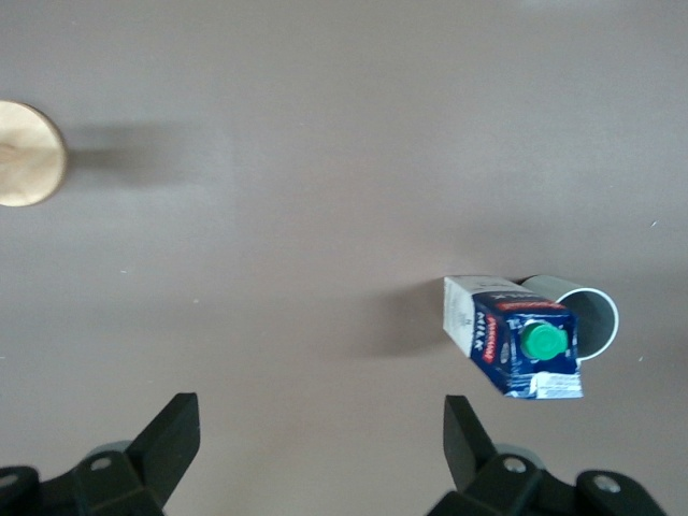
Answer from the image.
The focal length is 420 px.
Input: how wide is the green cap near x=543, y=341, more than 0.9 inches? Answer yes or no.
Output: yes
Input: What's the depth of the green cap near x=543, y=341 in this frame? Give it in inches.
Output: 13.8 inches
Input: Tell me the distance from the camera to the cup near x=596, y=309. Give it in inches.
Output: 19.3 inches
